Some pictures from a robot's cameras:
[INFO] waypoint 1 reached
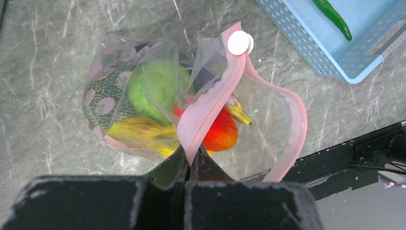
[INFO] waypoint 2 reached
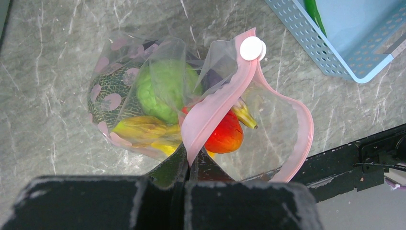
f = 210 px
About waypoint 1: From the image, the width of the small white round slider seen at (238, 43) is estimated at 1.7 cm.
